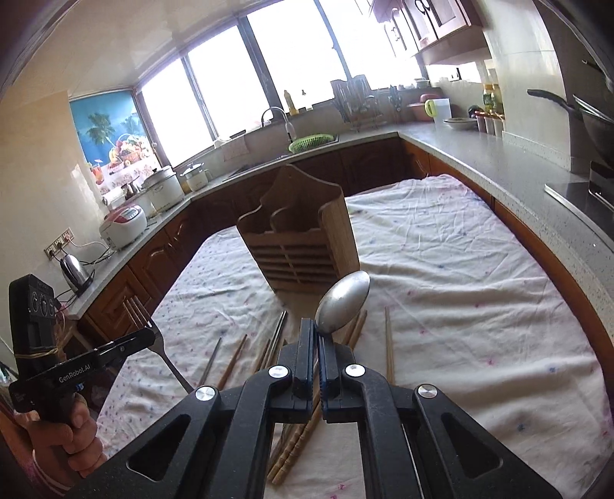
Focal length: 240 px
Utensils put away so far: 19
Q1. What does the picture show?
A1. A black gripper holds a metal spoon over a cloth-covered surface with a wooden utensil holder, chopsticks and a fork, in a kitchen with counters and bright windows.

Q2. So how far away from us is the light metal spoon @ x=343, y=301 in this picture? Tell me briefly.
A2. It's 105 mm away.

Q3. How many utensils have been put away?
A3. So far, 19 utensils have been put away.

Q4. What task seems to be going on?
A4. Sorting utensils into a holder

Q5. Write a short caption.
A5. A gripper lifts a spoon near a wooden utensil holder in a kitchen.

